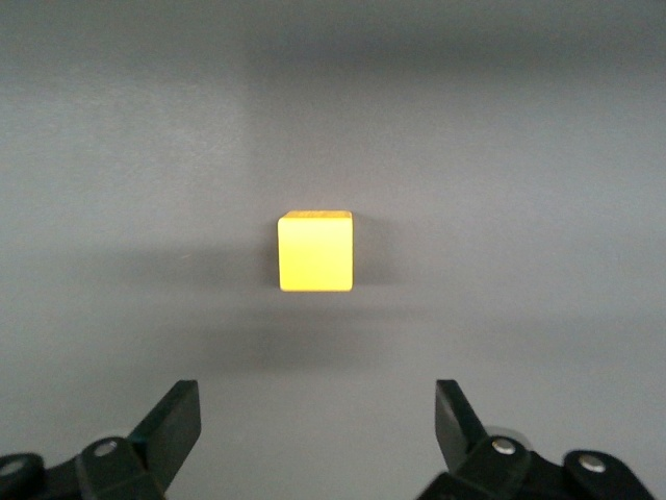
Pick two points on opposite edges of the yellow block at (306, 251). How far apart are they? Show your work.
Physical size ≈ 4.8 cm
Edge pixels: (279, 251), (352, 251)
Size in the image = 352 − 279 = 73 px
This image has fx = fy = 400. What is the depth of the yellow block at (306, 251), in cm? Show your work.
Distance = focal length × physical size ÷ size in the image = 400 × 4.8 ÷ 73 = 26.3 cm
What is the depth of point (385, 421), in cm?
34.7
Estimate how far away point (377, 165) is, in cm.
30.6
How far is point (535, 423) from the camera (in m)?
0.345
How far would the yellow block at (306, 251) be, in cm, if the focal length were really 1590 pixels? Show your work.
Distance = focal length × physical size ÷ size in the image = 1590 × 4.8 ÷ 73 = 104.5 cm
